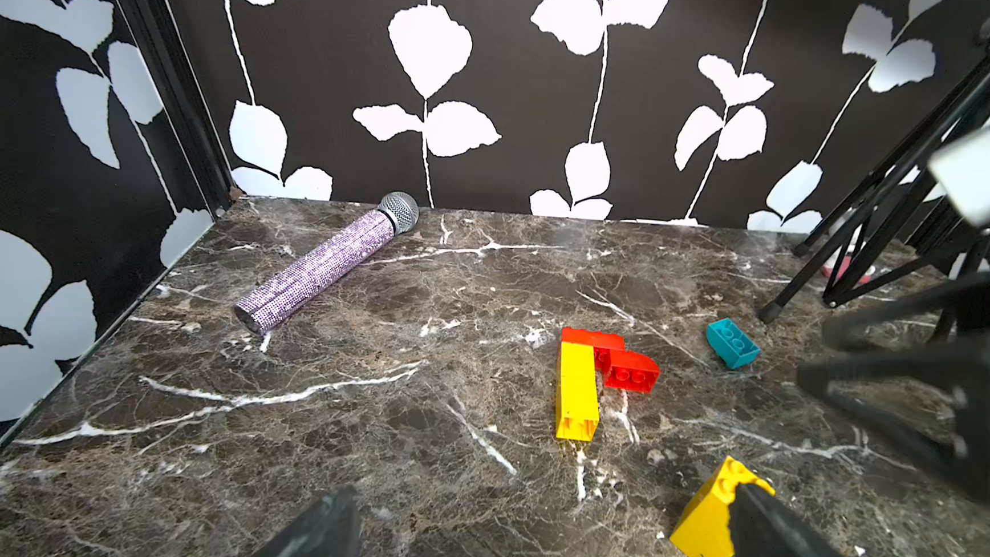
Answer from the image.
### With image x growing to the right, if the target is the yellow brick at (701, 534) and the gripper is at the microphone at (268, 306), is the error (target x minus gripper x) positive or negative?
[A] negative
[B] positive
[B] positive

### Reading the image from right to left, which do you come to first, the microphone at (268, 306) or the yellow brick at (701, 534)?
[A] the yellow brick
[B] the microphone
[A] the yellow brick

